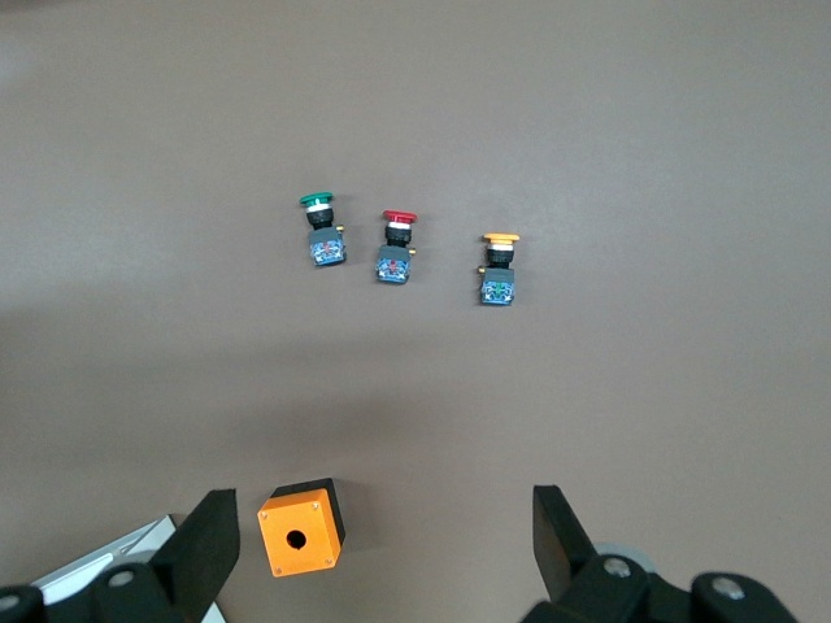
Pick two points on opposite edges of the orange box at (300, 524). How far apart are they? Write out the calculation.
Real size ~ 9.5 cm
Edges: (291, 487), (312, 571)
Size in pixels = sqrt((312 - 291)**2 + (571 - 487)**2) = 87 px
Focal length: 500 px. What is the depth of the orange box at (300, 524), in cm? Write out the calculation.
Depth = focal length * real size / size in pixels = 500 * 9.5 / 87 = 54.6 cm
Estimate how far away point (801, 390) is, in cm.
56.6
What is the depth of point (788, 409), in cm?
56.9
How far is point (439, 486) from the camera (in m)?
0.60
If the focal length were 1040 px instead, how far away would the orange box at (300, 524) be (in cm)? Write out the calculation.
Depth = focal length * real size / size in pixels = 1040 * 9.5 / 87 = 113.6 cm
